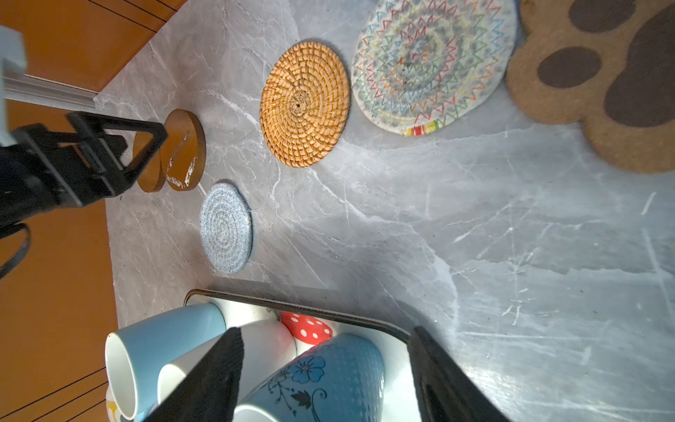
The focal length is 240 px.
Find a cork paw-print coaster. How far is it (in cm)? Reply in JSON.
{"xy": [591, 71], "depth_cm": 12.4}
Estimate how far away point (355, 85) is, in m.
0.192
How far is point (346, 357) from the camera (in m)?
0.169
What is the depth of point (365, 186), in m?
0.201
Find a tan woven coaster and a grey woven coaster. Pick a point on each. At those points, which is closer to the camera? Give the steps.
Tan woven coaster: pixel (306, 91), depth ≈ 22.3 cm
Grey woven coaster: pixel (226, 211), depth ≈ 30.3 cm
Comparison: 22.3 < 30.3
Closer: tan woven coaster
